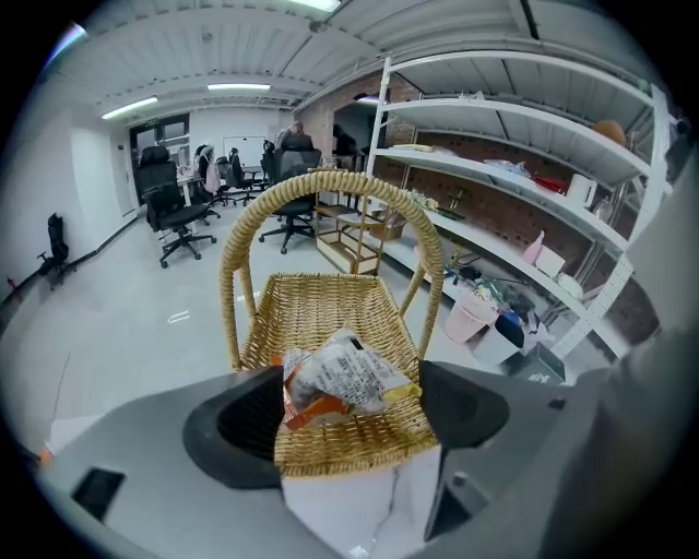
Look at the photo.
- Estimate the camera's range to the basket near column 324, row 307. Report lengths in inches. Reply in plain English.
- The camera is separated from the basket near column 324, row 307 by 8.0 in.
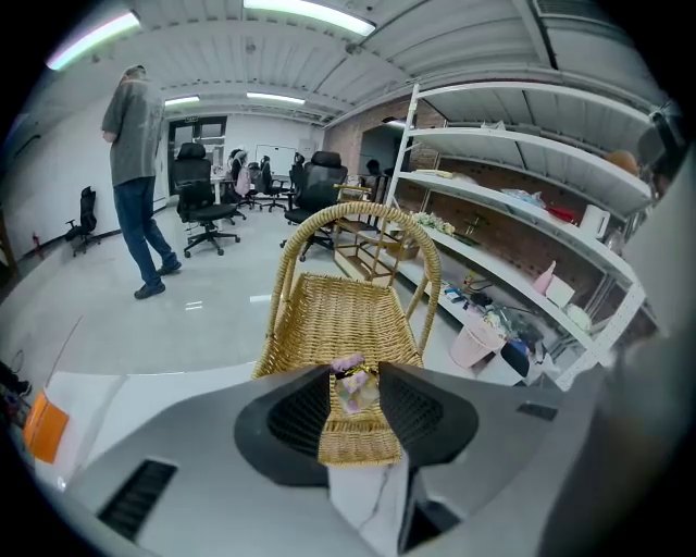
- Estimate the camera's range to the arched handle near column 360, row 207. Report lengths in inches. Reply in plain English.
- The camera is separated from the arched handle near column 360, row 207 by 4.3 in.
